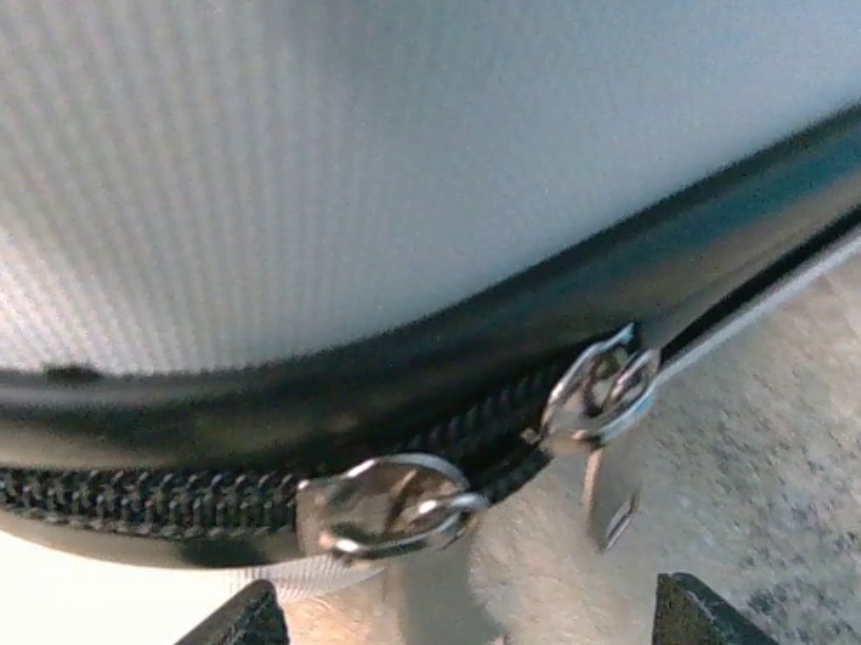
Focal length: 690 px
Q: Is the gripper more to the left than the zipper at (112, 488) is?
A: No.
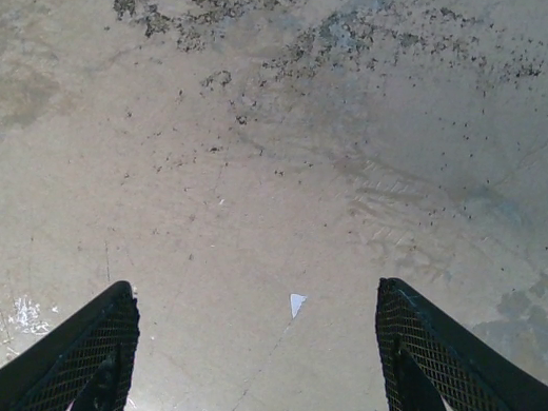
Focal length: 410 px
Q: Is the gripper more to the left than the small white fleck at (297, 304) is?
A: Yes.
